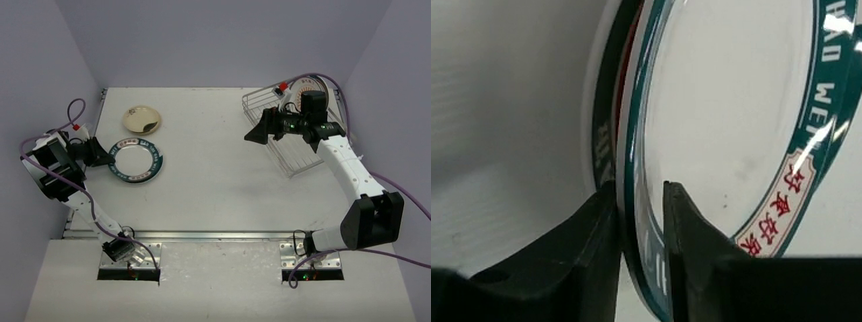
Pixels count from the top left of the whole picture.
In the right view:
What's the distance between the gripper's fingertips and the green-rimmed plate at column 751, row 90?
Approx. 11.3 centimeters.

